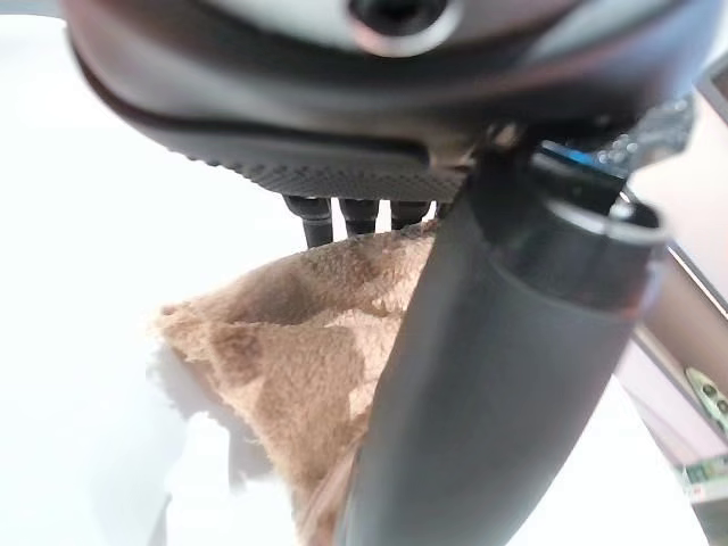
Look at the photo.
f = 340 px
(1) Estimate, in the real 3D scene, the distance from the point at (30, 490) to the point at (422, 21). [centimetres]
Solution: 14.1 centimeters.
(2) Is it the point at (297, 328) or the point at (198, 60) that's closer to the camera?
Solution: The point at (198, 60).
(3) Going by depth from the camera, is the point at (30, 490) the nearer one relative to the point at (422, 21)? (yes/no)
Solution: No.
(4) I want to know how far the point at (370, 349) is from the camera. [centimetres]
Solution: 11.4 centimeters.
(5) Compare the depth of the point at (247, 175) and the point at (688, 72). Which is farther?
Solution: The point at (247, 175).
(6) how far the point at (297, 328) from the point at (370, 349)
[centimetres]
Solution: 2.6 centimeters.
